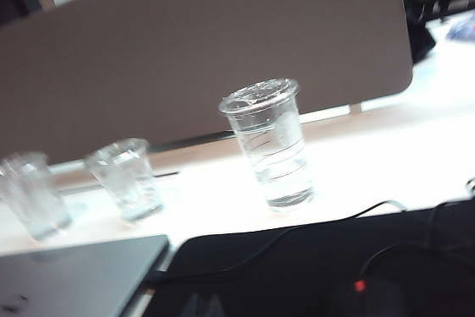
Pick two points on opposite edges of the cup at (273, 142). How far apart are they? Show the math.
Physical size ≈ 15.6 cm
Opposite edges: (254, 84), (294, 204)
Apparent size = sqrt((294 - 254)^2 + (204 - 84)^2) = 126 px
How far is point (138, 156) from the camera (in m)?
0.547
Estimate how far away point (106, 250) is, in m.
0.495
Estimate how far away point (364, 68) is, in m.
0.663
